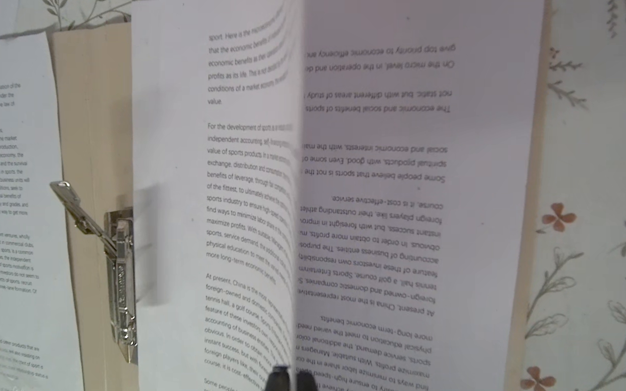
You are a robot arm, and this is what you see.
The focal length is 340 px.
### What's the depth of the point at (258,131) in this frame? Use metres. Answer in a sentence.
The point at (258,131) lies at roughly 0.180 m from the camera.

### Out of the point at (30,41) and the sheet located at (219,165), which is closer in? Answer in a sentence.
The point at (30,41) and the sheet located at (219,165) differ in depth, and the closer of them is the sheet located at (219,165).

### Give the depth of the point at (404,241) relative to the camera. Use metres. Answer in a sentence.
The point at (404,241) sits 0.179 m from the camera.

